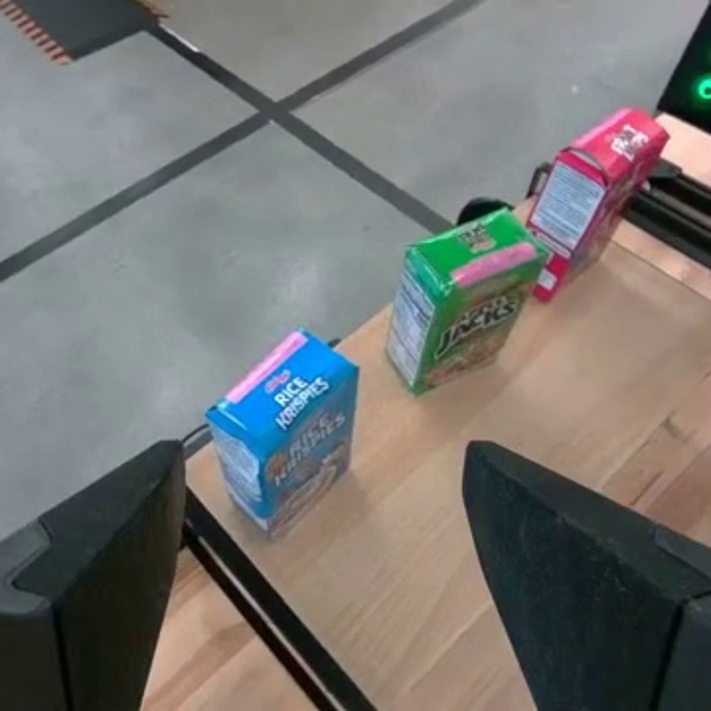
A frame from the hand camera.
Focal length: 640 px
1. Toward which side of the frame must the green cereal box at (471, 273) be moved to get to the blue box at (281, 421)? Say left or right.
left
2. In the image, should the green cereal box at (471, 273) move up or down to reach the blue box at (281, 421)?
down
